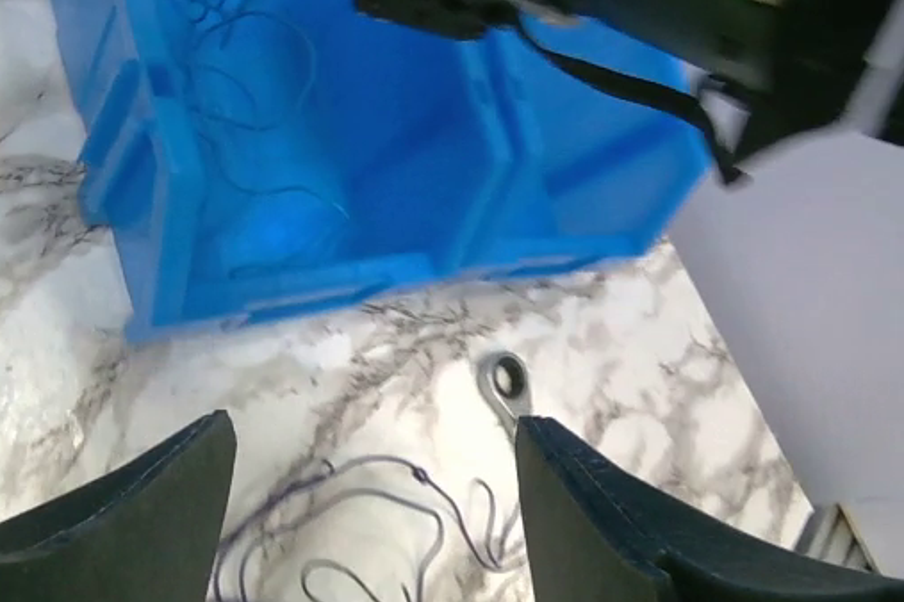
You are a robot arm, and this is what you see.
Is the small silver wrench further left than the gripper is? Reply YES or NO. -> NO
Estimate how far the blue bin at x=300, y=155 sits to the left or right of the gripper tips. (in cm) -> It's 5.1 centimetres left.
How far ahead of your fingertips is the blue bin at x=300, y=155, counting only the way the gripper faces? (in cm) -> That'd be 23.2 centimetres.
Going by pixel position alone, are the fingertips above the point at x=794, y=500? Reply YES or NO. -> YES.
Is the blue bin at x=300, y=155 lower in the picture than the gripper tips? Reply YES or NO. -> NO.
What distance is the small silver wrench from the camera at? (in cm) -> 42.2 centimetres, roughly.
